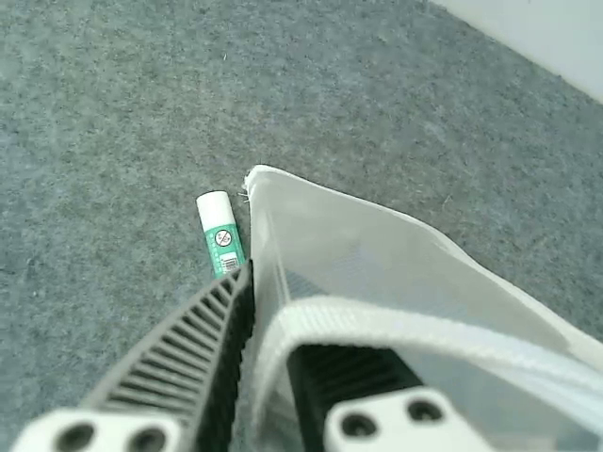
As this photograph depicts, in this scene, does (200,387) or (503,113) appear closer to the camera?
(200,387)

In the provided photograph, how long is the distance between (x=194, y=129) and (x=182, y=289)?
0.12m

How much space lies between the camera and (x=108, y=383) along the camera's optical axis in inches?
3.50

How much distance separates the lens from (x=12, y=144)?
0.28 m

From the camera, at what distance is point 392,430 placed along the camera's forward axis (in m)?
0.07

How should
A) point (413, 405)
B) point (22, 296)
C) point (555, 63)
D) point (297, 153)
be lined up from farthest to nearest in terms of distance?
point (555, 63) > point (297, 153) > point (22, 296) > point (413, 405)

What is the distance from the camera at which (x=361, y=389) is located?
88 millimetres

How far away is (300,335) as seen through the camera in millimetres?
101

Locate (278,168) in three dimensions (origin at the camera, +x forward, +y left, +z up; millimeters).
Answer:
(322, 18, 47)

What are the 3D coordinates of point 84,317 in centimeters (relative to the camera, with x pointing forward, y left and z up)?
(25.3, 12.9, -5.2)

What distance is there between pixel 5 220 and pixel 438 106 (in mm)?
350

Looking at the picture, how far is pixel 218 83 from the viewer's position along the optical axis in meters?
0.34

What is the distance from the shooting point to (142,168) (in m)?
0.29

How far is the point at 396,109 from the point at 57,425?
0.36 m

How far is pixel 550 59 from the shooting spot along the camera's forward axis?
1.471 feet

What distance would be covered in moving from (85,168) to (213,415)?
9.65 inches

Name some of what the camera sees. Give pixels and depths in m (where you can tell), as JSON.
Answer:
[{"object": "grey felt worktop", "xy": [114, 113], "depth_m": 0.304}, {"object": "white-capped green glue stick", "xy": [221, 236], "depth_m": 0.277}, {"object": "translucent white mesh pouch", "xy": [396, 255]}]

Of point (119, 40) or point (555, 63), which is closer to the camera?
point (119, 40)
